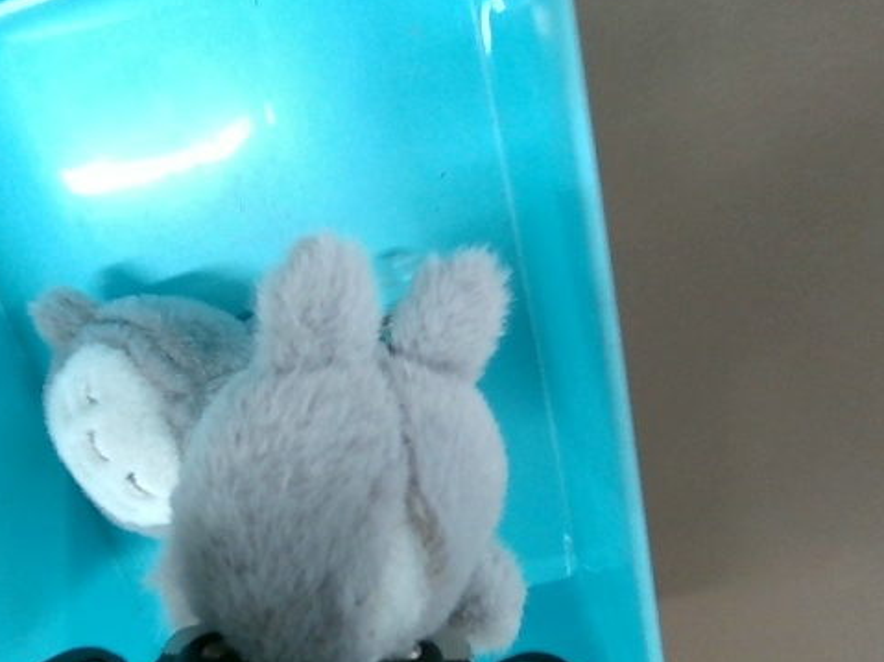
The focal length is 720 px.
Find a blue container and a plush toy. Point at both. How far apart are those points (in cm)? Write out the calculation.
Blue container: at (111, 100), depth ~ 27.5 cm
Plush toy: at (139, 364), depth ~ 24.0 cm
Gap in the image plane ~ 10.4 cm
Depth gap = 27.5 - 24.0 = 3.5 cm
Straight-line distance = sqrt(gap in the image plane**2 + depth gap**2) = sqrt(10.4**2 + 3.5**2) = 11.0 cm
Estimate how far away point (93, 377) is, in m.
0.237
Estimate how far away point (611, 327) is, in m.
0.197
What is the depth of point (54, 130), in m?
0.279
